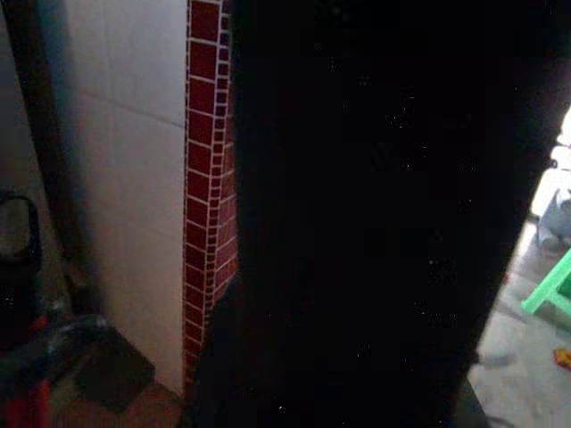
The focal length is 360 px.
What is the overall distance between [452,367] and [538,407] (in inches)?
52.34

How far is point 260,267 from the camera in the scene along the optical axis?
2.49 inches

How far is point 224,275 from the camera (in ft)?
2.21

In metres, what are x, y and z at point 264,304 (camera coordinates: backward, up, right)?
(-0.064, -0.016, -0.004)

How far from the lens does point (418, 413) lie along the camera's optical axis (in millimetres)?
66

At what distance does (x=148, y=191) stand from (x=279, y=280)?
2.138 feet

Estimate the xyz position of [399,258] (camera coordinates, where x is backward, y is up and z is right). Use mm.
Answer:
(-62, -8, 19)

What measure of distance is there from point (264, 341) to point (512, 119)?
0.06 metres

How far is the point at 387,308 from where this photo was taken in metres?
0.06

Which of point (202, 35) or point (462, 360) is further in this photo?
point (202, 35)

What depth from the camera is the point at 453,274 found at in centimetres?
6.1

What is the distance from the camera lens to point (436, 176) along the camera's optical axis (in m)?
0.06

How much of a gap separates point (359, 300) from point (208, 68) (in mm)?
485

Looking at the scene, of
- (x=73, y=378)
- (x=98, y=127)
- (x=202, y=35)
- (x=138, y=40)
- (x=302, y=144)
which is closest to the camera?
(x=302, y=144)

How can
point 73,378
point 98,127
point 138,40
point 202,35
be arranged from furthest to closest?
point 73,378
point 98,127
point 138,40
point 202,35

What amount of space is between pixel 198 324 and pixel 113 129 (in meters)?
0.40

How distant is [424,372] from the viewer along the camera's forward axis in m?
0.07

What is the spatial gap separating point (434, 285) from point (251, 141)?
3.9cm

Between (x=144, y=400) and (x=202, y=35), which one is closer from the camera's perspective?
(x=202, y=35)

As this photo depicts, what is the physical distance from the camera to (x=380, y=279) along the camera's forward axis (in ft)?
0.20

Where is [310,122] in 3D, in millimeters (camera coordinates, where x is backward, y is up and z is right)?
(-58, 14, 4)

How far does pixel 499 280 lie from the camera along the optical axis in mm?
62

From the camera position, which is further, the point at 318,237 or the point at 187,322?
the point at 187,322
